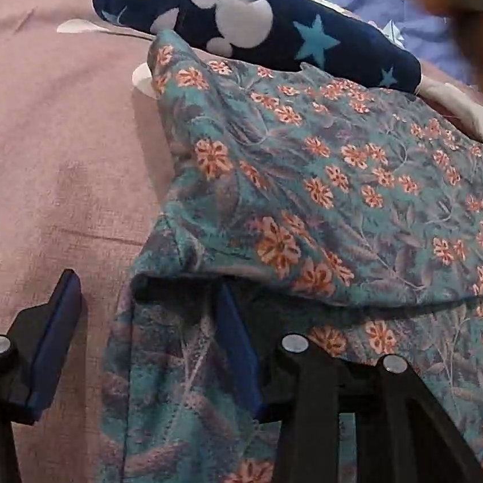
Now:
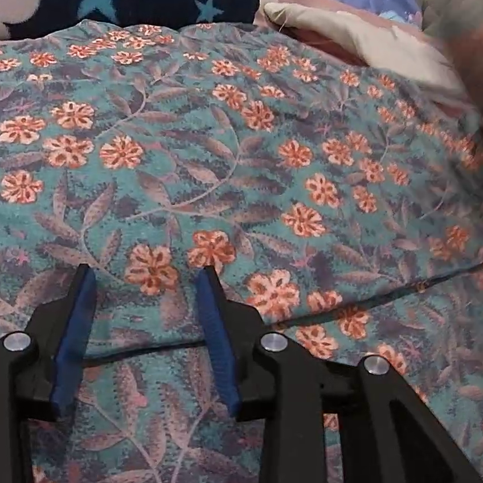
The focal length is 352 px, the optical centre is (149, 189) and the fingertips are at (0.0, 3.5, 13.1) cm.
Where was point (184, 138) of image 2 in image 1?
[430, 182]
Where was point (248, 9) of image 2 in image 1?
[413, 84]
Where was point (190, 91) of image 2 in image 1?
[425, 152]
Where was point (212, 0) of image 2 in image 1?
[392, 71]
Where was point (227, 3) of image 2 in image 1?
[401, 76]
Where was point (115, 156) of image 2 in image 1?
[407, 186]
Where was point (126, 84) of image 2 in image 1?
[394, 139]
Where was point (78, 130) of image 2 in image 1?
[383, 165]
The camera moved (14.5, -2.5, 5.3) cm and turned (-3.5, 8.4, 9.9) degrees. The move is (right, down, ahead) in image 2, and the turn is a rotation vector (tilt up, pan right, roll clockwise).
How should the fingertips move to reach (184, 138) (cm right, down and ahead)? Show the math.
Same point in image 1: (430, 182)
Lens distortion: too large to triangulate
Estimated depth ~ 16.0 cm
Right of the camera = (x - centre x) * depth / focal length = (184 - 149) * 16.0 / 352 = 1.6 cm
Down from the camera = (y - centre y) * depth / focal length = (138 - 189) * 16.0 / 352 = -2.3 cm
Offset = (right, down, depth) - fingertips = (1.6, -2.3, 16.0) - (0.0, 3.5, 13.1) = (1.6, -5.8, 2.9) cm
Between the fingers? no
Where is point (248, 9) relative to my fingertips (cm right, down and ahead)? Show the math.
Same point in image 1: (413, 84)
Lens distortion: too large to triangulate
Estimated depth ~ 27.2 cm
Right of the camera ~ 8.7 cm
Down from the camera ~ -15.8 cm
Offset = (right, down, depth) - fingertips = (8.7, -15.8, 27.2) - (0.0, 3.5, 13.1) = (8.7, -19.3, 14.1) cm
Between the fingers? no
